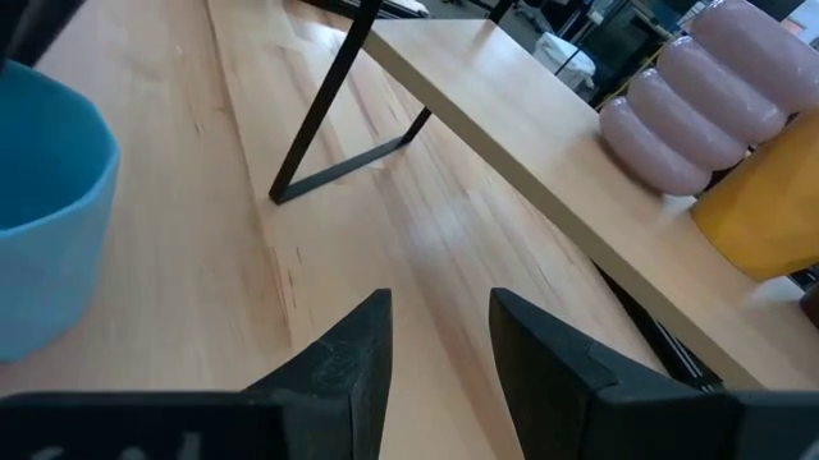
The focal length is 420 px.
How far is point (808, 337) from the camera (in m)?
0.266
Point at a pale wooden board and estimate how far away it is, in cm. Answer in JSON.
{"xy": [502, 101], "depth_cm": 25.0}
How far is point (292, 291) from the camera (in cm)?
26.7
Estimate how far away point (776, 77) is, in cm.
22.9
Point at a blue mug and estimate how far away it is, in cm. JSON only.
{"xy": [58, 151], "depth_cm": 17.4}
